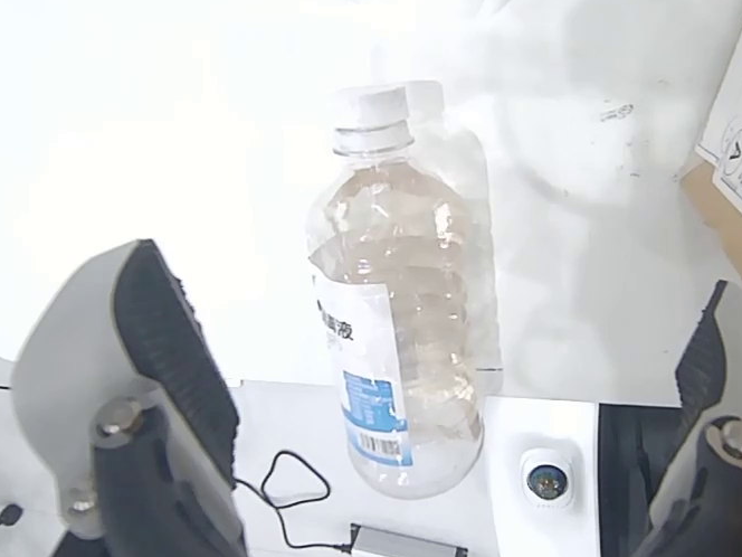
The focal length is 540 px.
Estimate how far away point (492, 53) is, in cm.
21.8
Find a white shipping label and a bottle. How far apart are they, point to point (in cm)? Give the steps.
White shipping label: at (358, 322), depth ≈ 20.7 cm
Bottle: at (363, 256), depth ≈ 20.4 cm
Gap across the image ≈ 2.6 cm
Depth gap = 20.7 − 20.4 = 0.3 cm
Total distance = √(gap across the image² + depth gap²) = √(2.6² + 0.3²) = 2.6 cm
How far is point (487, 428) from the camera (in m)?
0.669
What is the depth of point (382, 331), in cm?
20.9
